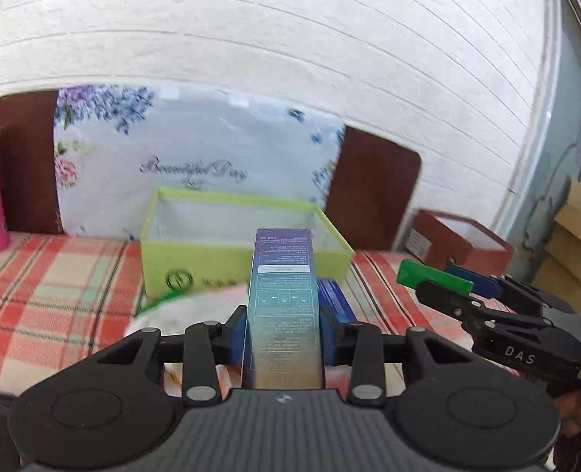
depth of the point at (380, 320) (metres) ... 0.413
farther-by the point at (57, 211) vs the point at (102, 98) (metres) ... 0.049
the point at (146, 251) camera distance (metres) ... 0.291
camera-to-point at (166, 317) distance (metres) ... 0.237
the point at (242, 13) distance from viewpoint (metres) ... 0.332
